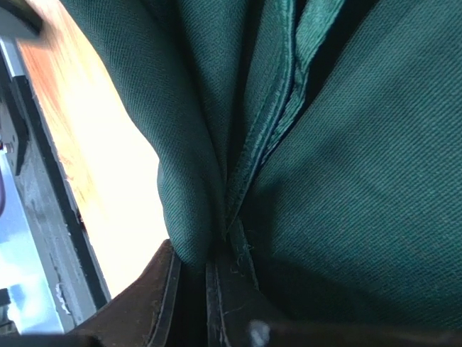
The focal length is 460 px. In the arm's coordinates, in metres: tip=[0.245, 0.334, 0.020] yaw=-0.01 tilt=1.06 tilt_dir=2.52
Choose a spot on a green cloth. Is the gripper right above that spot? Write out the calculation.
Green cloth: at (387, 92)
Where the gripper would land: (217, 240)
Offset right in the picture ≈ 0.058 m
Offset up in the picture ≈ 0.056 m
Picture right, in the arm's axes = (cos(yaw), sin(yaw)) = (cos(-0.01), sin(-0.01)) = (1.000, -0.010)
Picture up, in the arm's axes = (-sin(yaw), cos(yaw)) = (0.010, 1.000)
Move = offset right × picture right + offset up × picture up = 0.058 × (1.000, -0.010) + 0.056 × (0.010, 1.000) = (0.059, 0.055) m
New position = tip + move = (0.245, 0.334) + (0.059, 0.055) = (0.304, 0.389) m
Length of the move = √(0.059² + 0.055²) = 0.081 m
Lined up (within 0.02 m)? 0.081 ≥ 0.02, so no
